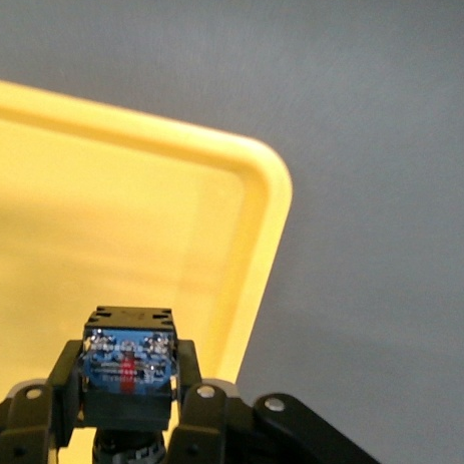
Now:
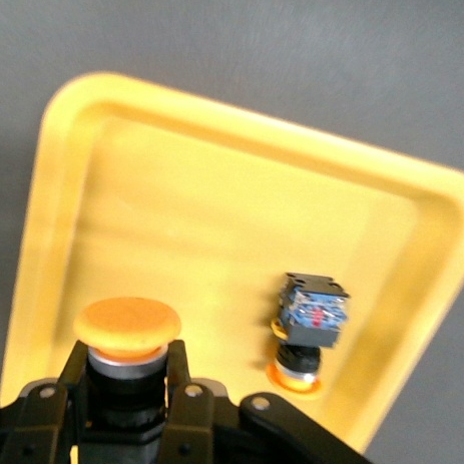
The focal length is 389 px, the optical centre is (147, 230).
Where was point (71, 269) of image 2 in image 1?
out of view
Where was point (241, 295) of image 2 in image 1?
[95, 275]
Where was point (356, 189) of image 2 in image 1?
[183, 167]
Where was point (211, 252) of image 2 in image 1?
[62, 234]
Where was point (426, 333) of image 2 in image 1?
[257, 296]
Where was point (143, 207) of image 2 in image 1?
out of view
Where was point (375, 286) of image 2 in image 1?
[218, 258]
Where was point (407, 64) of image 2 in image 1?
[206, 54]
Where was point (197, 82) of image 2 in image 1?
[28, 79]
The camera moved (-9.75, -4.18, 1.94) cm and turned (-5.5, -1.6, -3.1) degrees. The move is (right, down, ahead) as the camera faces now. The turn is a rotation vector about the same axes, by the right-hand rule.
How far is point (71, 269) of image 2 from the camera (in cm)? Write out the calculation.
In image 1: out of view, so can't triangulate
Depth by eye: about 27.4 cm
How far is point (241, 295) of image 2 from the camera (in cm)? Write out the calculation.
In image 1: (95, 275)
Lens distortion: small
Without the rotation = (95, 275) rotated by (5.5, 1.6, 3.1) degrees = (105, 235)
Disparity in x = 105 - 241 = -136 px
Pixels from centre = 105 - 147 = -42 px
Depth = (focal length * move right - pixels from centre * move ahead) / disparity = (389 * (-9.75) - (-42) * 1.94) / (-136) = (-3792.75 - (-81.48)) / (-136) = -3711.27 / (-136) = 27.3 cm
